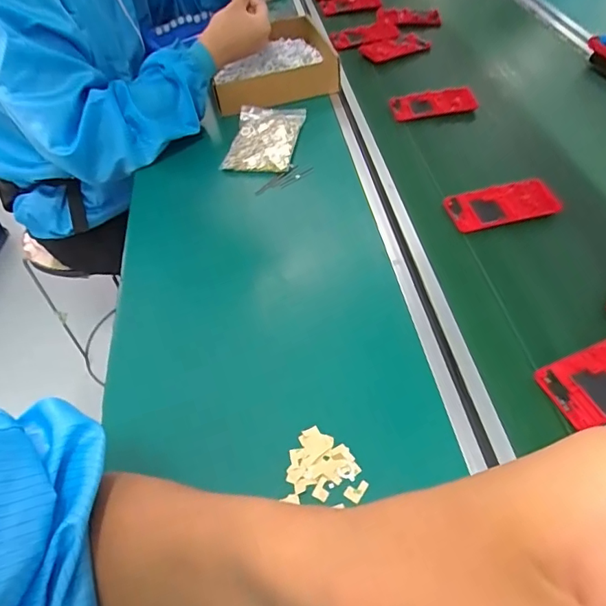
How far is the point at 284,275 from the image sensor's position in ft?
2.531

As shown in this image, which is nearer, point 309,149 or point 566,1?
point 309,149

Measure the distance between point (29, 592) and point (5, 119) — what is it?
691mm

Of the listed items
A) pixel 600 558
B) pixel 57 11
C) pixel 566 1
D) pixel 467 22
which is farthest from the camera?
pixel 566 1

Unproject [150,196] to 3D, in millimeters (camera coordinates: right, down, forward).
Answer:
(-221, -155, 710)

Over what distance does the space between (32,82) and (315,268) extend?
0.448 m

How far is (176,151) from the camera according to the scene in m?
0.723

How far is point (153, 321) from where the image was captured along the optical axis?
0.752m

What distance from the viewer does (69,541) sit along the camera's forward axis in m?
0.236

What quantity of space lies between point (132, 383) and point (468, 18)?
99.2cm

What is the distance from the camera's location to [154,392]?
31.43 inches

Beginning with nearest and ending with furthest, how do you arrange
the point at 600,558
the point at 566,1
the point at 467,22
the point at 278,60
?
the point at 600,558, the point at 278,60, the point at 467,22, the point at 566,1

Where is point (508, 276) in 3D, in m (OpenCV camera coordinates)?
(0.255, -0.033, 0.607)

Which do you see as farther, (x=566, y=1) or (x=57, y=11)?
(x=566, y=1)

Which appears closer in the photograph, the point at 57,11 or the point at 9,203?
the point at 57,11

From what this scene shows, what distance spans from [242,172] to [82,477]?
493mm

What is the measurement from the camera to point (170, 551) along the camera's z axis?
20.9 centimetres

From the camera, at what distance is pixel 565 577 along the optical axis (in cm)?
10.7

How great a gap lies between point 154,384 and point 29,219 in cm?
37.6

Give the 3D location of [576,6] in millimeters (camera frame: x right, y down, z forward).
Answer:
(807, -876, 1446)

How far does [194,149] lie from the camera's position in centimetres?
73.4

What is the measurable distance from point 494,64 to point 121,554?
45.06 inches

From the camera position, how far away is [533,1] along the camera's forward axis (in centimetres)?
100.7
